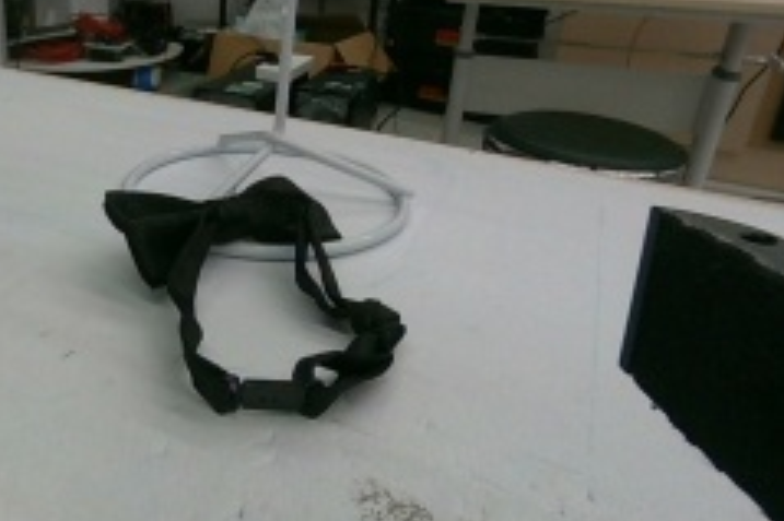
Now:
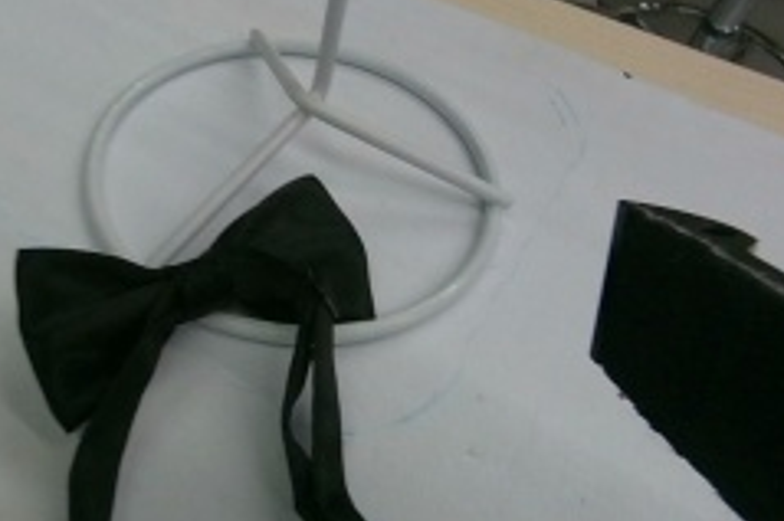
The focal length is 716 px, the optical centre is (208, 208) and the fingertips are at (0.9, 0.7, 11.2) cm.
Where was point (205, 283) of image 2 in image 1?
[230, 211]
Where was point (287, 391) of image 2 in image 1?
[295, 267]
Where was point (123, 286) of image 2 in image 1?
[179, 208]
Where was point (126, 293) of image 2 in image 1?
[182, 211]
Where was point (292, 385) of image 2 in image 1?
[298, 262]
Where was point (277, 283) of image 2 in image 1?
[277, 214]
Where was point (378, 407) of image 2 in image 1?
[354, 280]
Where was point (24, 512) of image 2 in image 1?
[128, 336]
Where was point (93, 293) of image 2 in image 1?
[160, 211]
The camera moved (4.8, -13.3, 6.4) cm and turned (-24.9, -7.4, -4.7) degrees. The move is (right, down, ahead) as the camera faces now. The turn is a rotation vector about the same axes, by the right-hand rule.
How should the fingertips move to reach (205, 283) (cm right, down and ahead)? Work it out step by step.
Same point in image 1: (230, 211)
Lens distortion: small
With the camera's turn undone = (230, 211) rotated by (24.9, 7.4, 4.7) degrees = (345, -117)
Shift in y = -117 - 283 = -400 px
Pixels from centre = -117 - 208 = -325 px
Depth = (focal length * move down - pixels from centre * move ahead) / shift = (716 * (-13.3) - (-325) * 6.4) / (-400) = (-9522.8 - (-2080)) / (-400) = -7442.8 / (-400) = 18.6 cm
Right of the camera = (x - centre x) * depth / focal length = (205 - 208) * 18.6 / 716 = -0.1 cm
Down from the camera = (y - centre y) * depth / focal length = (283 - 208) * 18.6 / 716 = 1.9 cm
From the fingertips = (right, down, depth) - fingertips = (-0.1, 1.9, 18.6) - (0.9, 0.7, 11.2) = (-1.0, 1.2, 7.4) cm
Would closing now pinch that exact spot? no
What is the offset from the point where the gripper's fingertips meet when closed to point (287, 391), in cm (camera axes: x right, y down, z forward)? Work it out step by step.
Same point in image 1: (295, 267)
Lens distortion: small
With the camera's turn undone = (295, 267) rotated by (24.9, 7.4, 4.7) degrees = (409, -46)
Shift in y = -46 - 391 = -437 px
Pixels from centre = -46 - 208 = -254 px
Depth = (focal length * move down - pixels from centre * move ahead) / shift = (716 * (-13.3) - (-254) * 6.4) / (-437) = (-9522.8 - (-1625.6)) / (-437) = -7897.2 / (-437) = 18.1 cm
Right of the camera = (x - centre x) * depth / focal length = (287 - 208) * 18.1 / 716 = 2.0 cm
Down from the camera = (y - centre y) * depth / focal length = (391 - 208) * 18.1 / 716 = 4.6 cm
From the fingertips = (right, down, depth) - fingertips = (2.0, 4.6, 18.1) - (0.9, 0.7, 11.2) = (1.1, 3.9, 6.9) cm
Would closing now pinch that exact spot? no
